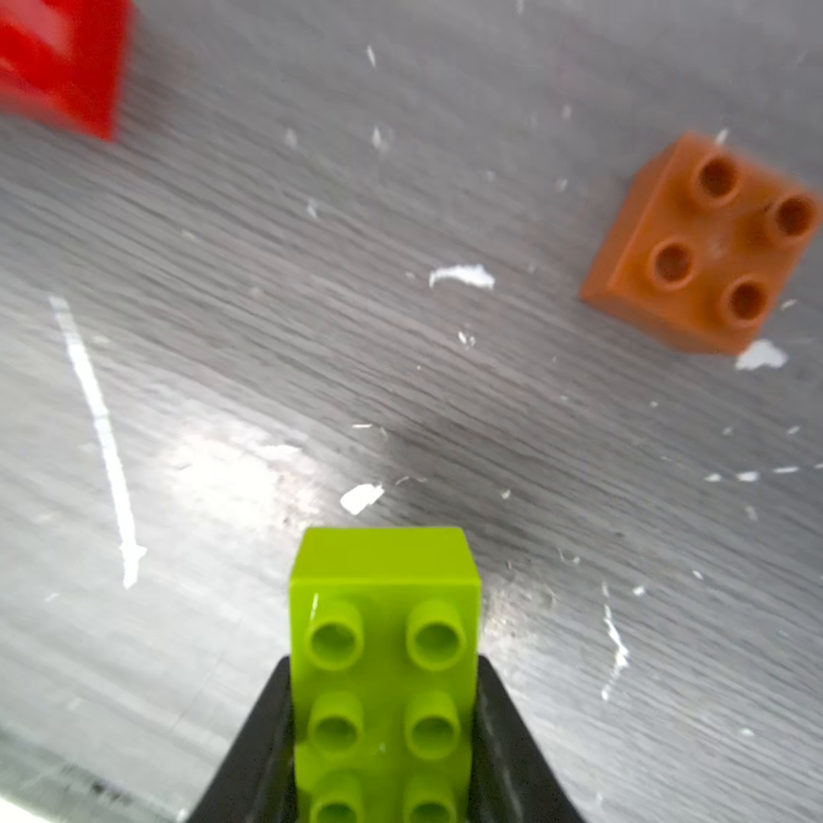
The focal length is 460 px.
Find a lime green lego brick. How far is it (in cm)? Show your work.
Location: (382, 587)
Opposite edges: (291, 675), (476, 675)
Size in the image = 476 − 291 = 185 px
Real size ≈ 3.0 cm
Depth = focal length × real size ÷ size in the image = 460 × 3.0 ÷ 185 = 7.5 cm
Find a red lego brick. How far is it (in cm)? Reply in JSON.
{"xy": [30, 58], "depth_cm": 9.8}
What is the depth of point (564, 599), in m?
0.125
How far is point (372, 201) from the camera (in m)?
0.115
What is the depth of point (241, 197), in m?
0.118
